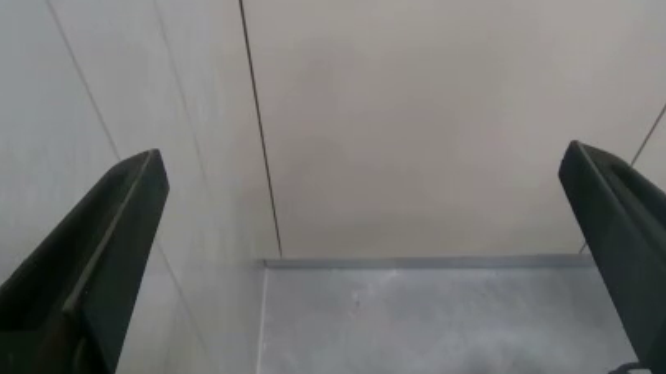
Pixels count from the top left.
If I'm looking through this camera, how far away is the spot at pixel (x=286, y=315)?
0.792 m
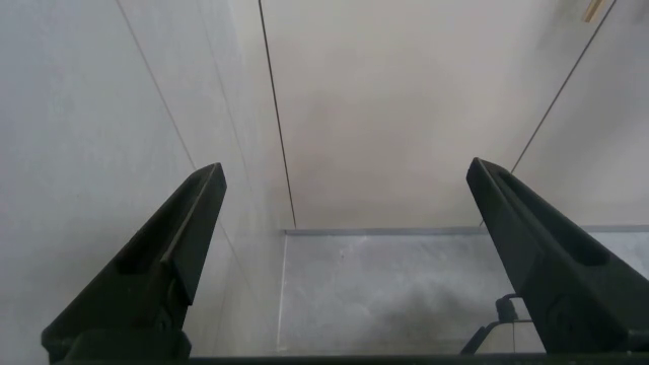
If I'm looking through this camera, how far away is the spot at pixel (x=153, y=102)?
0.255 m
